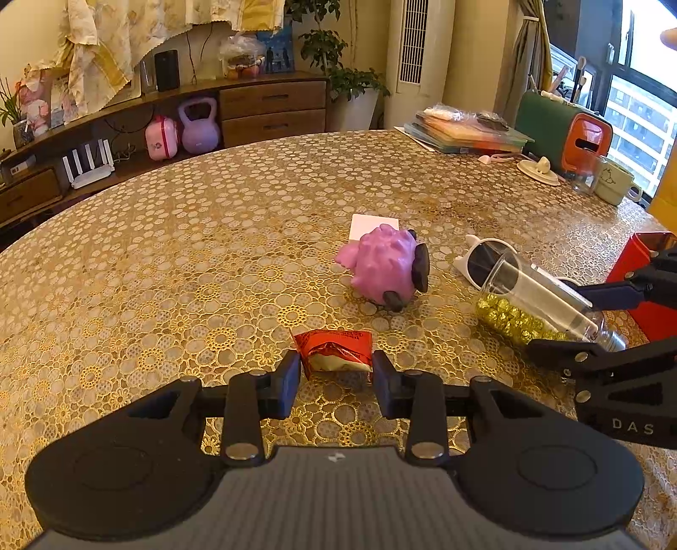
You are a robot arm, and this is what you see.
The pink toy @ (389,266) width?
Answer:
48 mm
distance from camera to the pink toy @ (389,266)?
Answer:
188 mm
